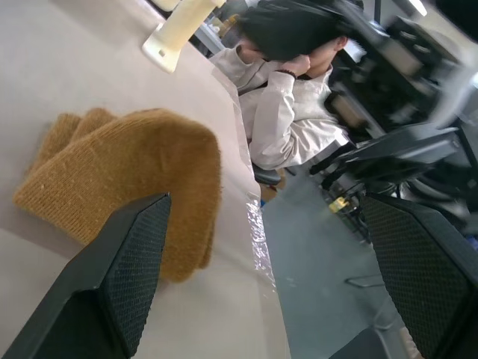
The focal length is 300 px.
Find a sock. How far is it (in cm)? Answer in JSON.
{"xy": [127, 172], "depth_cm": 15.1}
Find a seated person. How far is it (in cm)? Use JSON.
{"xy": [284, 97], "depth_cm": 85.6}
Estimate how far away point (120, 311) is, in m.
0.06
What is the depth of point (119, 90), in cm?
25.7
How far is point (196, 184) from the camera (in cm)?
16.7
